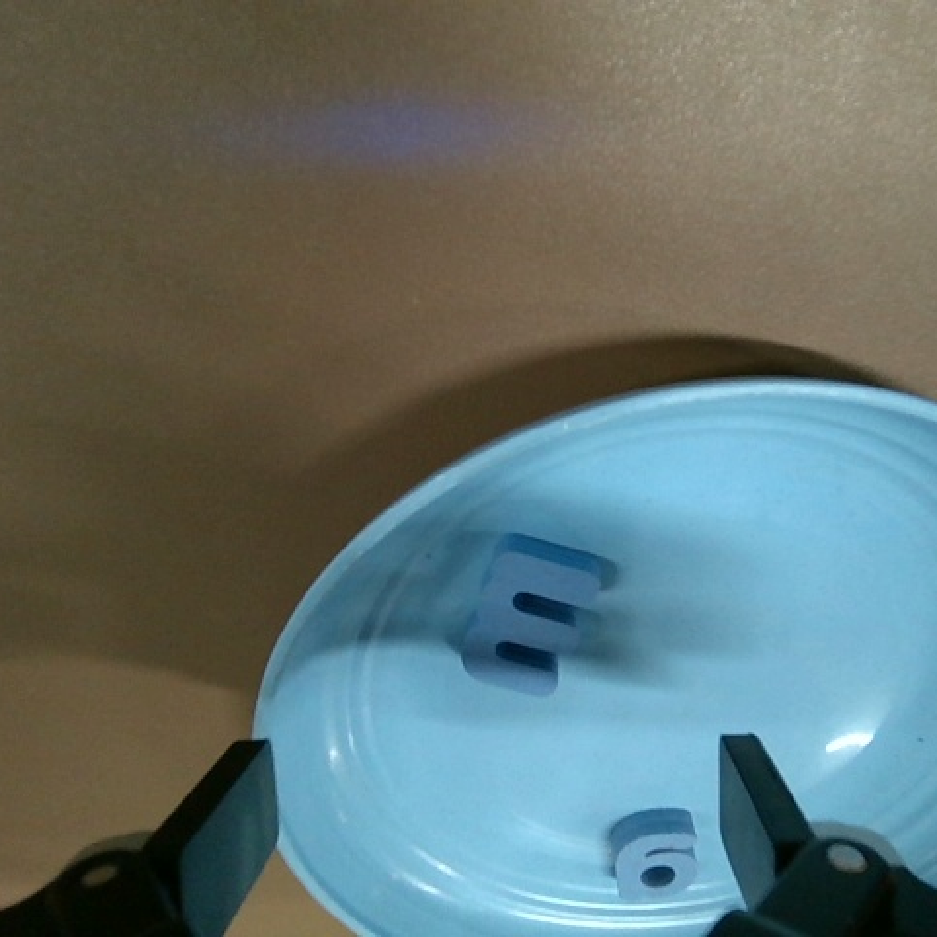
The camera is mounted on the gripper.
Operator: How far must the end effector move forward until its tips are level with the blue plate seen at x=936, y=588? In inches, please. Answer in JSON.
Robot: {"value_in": 0.6}
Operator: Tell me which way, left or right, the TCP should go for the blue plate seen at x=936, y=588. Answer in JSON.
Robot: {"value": "right"}
